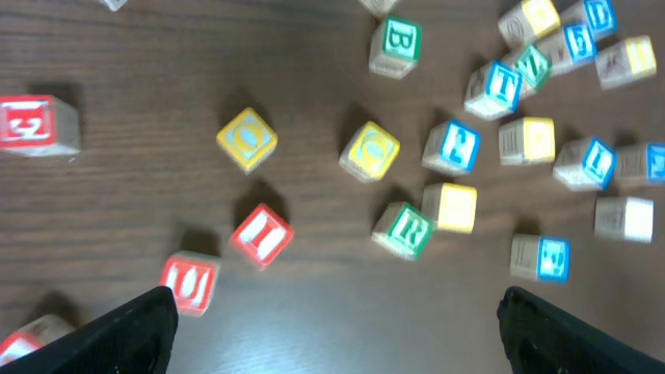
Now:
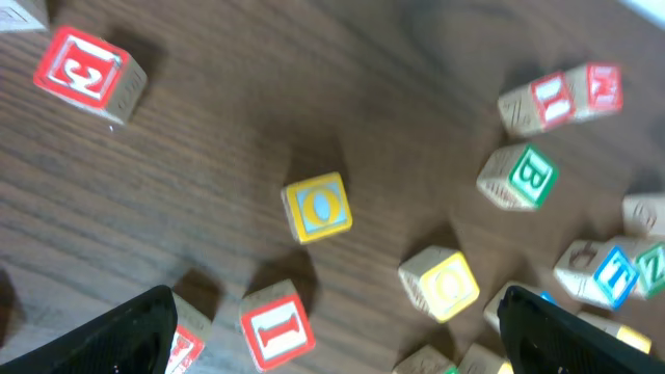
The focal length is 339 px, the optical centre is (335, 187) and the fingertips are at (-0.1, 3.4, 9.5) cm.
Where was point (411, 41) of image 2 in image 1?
out of view
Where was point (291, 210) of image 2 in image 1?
[227, 150]
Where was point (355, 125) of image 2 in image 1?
[252, 69]
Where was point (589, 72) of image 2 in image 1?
out of view
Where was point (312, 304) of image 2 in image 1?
[287, 214]
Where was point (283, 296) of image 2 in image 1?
[255, 211]
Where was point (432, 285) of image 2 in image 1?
[360, 155]
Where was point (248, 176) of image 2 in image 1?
[190, 146]
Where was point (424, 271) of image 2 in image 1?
[350, 149]
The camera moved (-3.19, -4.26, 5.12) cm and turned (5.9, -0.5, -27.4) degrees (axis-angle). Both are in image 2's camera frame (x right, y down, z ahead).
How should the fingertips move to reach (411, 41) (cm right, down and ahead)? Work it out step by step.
Same point in image 1: out of view, so can't triangulate
Estimated depth ≈ 22.4 cm
Right of the camera ≈ 5.1 cm
Down from the camera ≈ -9.8 cm
From the fingertips = (right, down, depth) − fingertips = (5.1, -9.8, 22.4) − (-0.1, 3.4, 9.5) = (5.2, -13.2, 12.9) cm
Between the fingers? no
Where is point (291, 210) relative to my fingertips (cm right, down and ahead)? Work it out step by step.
Same point in image 1: (227, 150)
Lens distortion: small
Without the rotation = (227, 150) rotated by (-5.9, 0.5, 27.4) degrees = (252, 140)
Disparity in y = 140 − 210 = -70 px
Pixels from centre = 140 − 187 = -47 px
Depth = (focal length × move down − pixels from centre × move ahead) ÷ disparity = (339 × (-4.26) − (-47) × 5.12) ÷ (-70) = (-1444.14 − (-240.64)) ÷ (-70) = -1203.5 ÷ (-70) = 17.2 cm
Right of the camera = (x − centre x) × depth ÷ focal length = (291 − 335) × 17.2 ÷ 339 = -2.2 cm
Down from the camera = (y − centre y) × depth ÷ focal length = (210 − 187) × 17.2 ÷ 339 = 1.2 cm
From the fingertips = (right, down, depth) − fingertips = (-2.2, 1.2, 17.2) − (-0.1, 3.4, 9.5) = (-2.1, -2.2, 7.7) cm
Between the fingers? no
